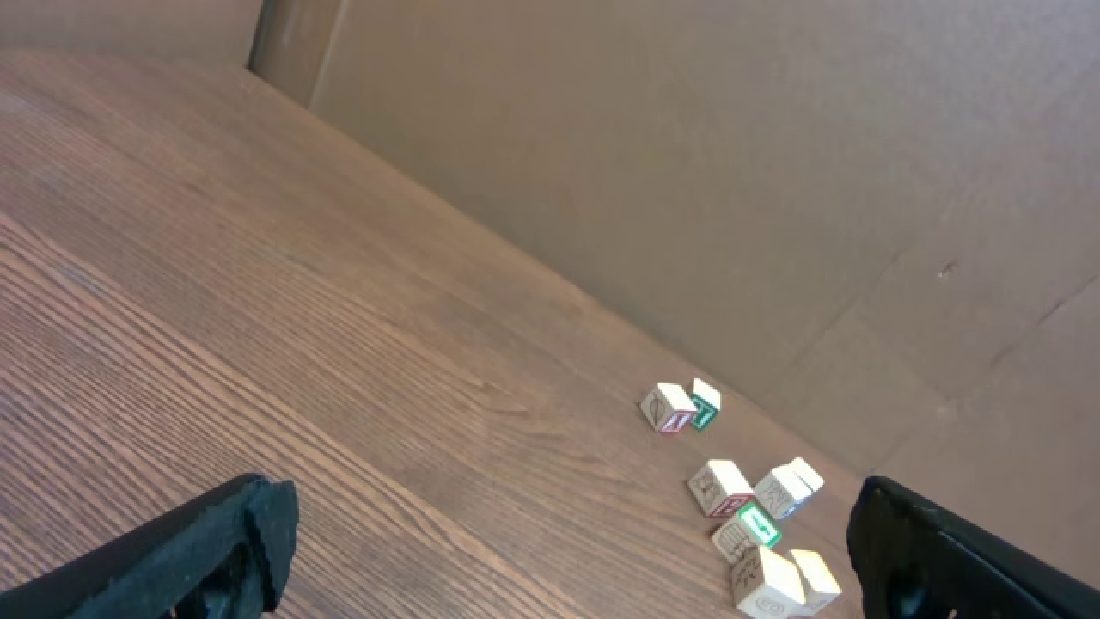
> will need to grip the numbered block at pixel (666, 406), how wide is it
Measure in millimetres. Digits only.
37
